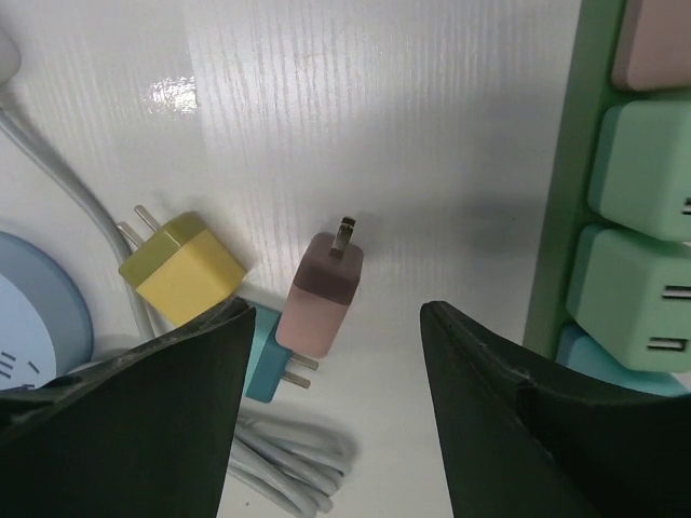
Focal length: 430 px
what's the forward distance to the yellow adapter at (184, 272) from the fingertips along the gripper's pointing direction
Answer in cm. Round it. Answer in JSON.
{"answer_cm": 4}
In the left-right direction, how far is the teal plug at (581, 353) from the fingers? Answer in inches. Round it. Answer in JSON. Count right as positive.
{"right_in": 4}
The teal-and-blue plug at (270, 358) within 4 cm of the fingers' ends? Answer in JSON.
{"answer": false}
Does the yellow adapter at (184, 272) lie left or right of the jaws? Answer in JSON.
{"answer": "left"}
